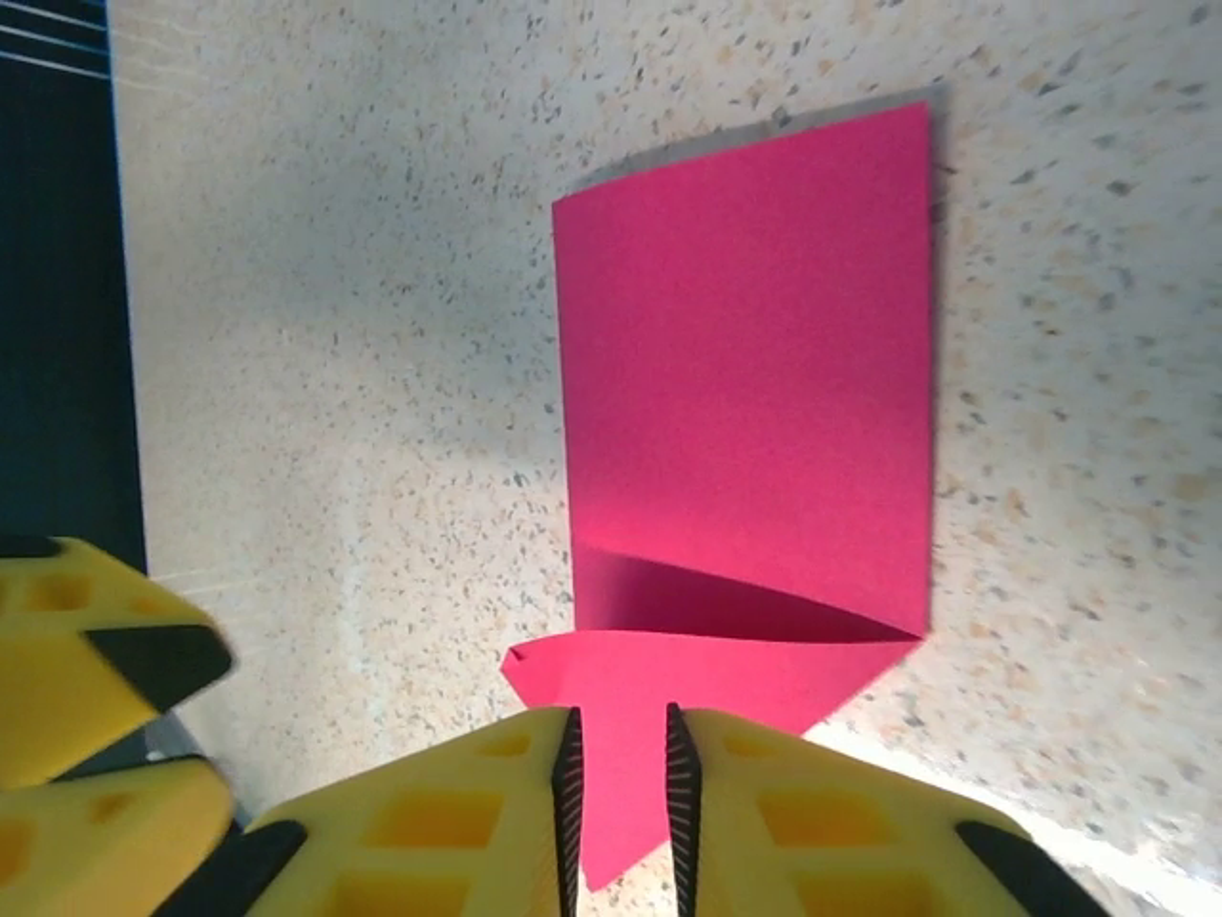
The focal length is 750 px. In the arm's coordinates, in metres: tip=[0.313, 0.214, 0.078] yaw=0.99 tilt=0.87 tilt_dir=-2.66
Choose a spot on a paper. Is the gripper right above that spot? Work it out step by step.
Paper: pixel (745, 287)
Going straight down, the gripper lands at: (892, 624)
Error right in the picture ≈ -0.033 m
Error up in the picture ≈ 0.067 m
Picture right, in the arm's axes = (cos(yaw), sin(yaw)) = (cos(0.99), sin(0.99)) = (0.549, 0.836)
Picture up, in the arm's axes = (-sin(yaw), cos(yaw)) = (-0.836, 0.549)
Move = error right × picture right + error up × picture up = -0.033 × (0.549, 0.836) + 0.067 × (-0.836, 0.549) = (-0.074, 0.009) m
New position = tip + move = (0.313, 0.214) + (-0.074, 0.009) = (0.239, 0.223) m
Length of the move = √((-0.074)² + 0.009²) = 0.075 m
Lined up (within 0.02 m)? 0.075 ≥ 0.02, so no
